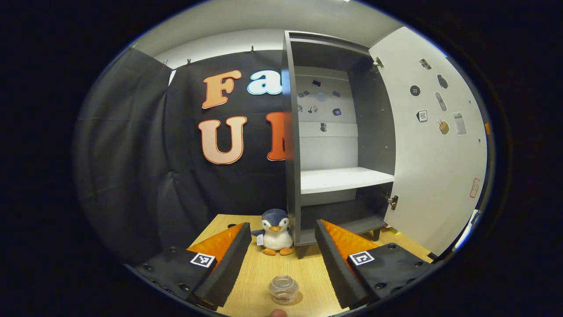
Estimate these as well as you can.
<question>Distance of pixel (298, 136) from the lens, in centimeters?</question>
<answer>34.7 cm.</answer>
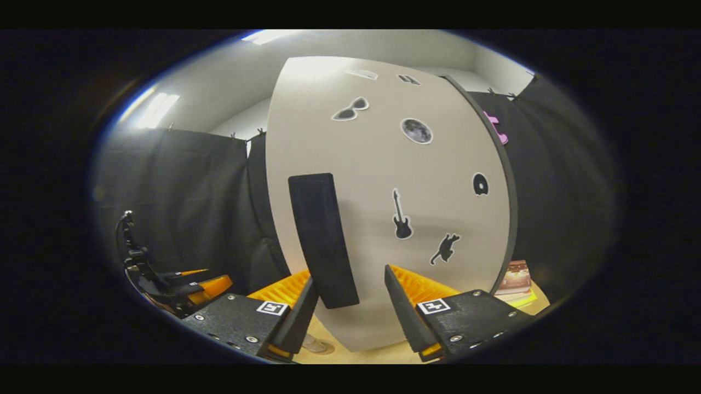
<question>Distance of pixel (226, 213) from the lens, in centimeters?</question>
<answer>105.3 cm.</answer>
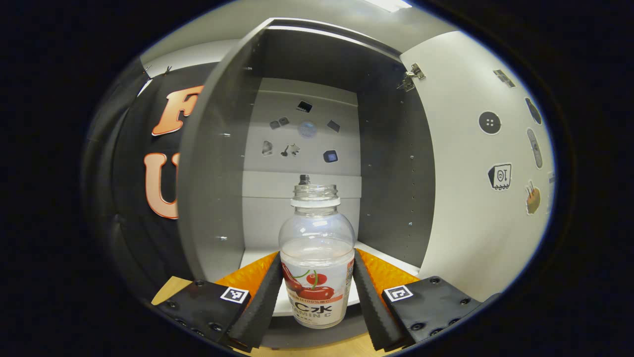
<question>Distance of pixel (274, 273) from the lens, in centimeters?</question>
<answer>10.0 cm.</answer>
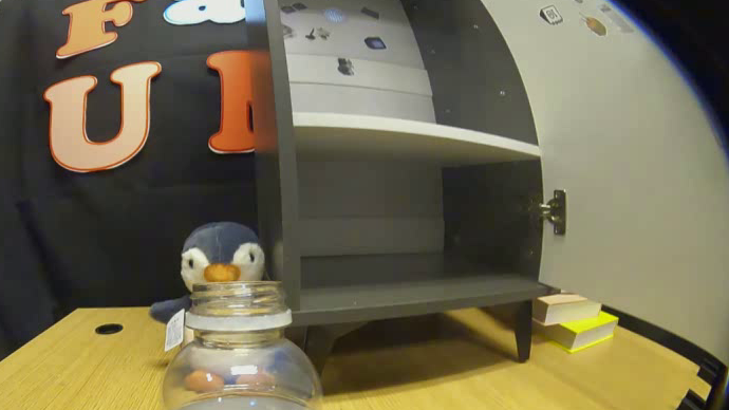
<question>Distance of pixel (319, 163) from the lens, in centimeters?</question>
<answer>56.1 cm.</answer>
